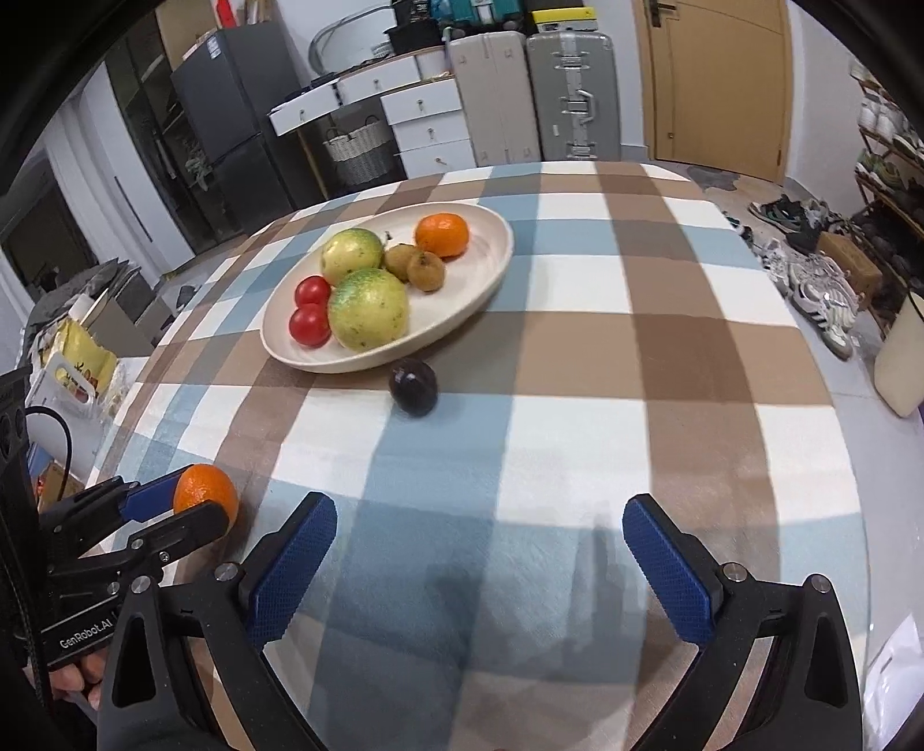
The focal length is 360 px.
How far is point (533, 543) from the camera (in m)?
0.134
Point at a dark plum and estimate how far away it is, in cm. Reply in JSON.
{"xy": [412, 385], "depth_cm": 17.0}
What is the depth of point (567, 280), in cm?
22.5
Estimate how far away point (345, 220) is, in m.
0.383
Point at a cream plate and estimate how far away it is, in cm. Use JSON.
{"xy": [496, 243], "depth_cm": 24.3}
